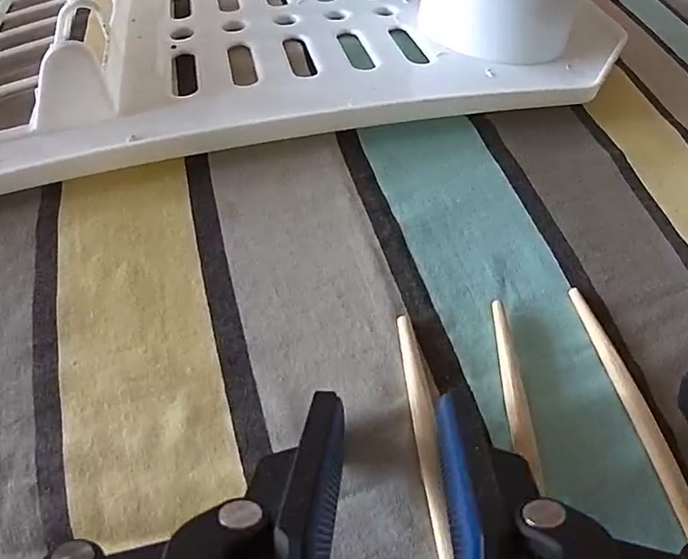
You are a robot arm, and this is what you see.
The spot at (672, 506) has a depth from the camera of 117 mm.
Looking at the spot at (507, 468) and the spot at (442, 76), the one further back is the spot at (442, 76).
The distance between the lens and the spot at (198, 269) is 153 mm.
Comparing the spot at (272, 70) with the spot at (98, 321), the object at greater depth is the spot at (272, 70).
